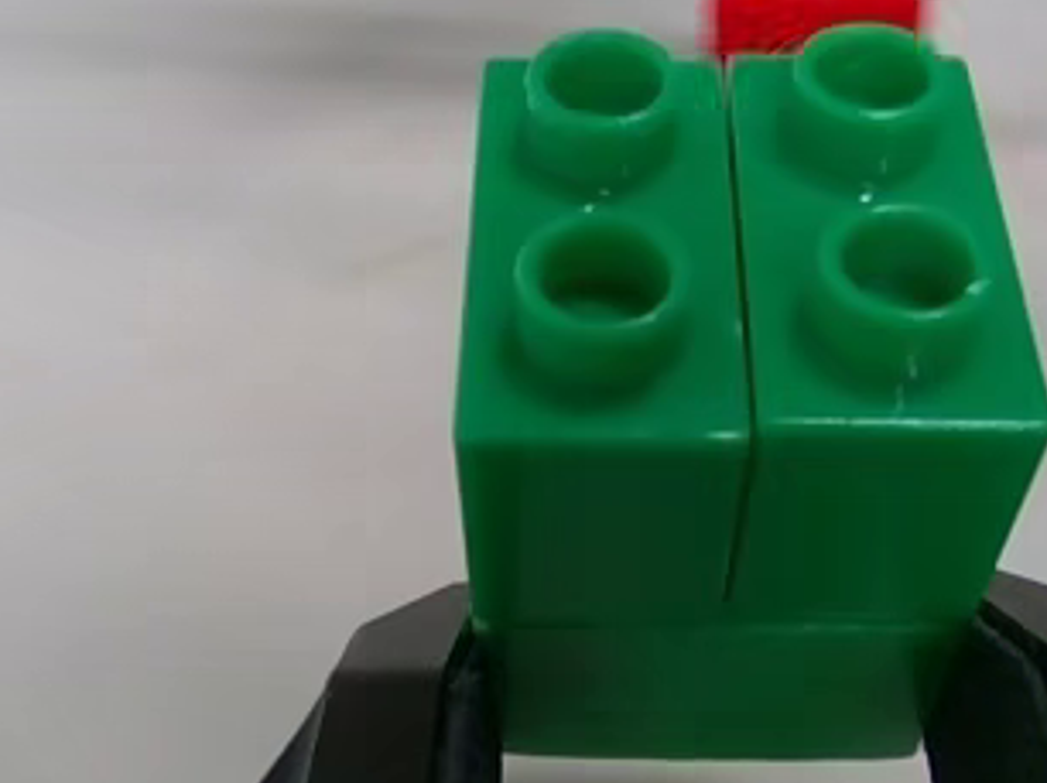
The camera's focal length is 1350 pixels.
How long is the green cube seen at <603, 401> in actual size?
3.8 cm

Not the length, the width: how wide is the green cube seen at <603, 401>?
1.6 cm

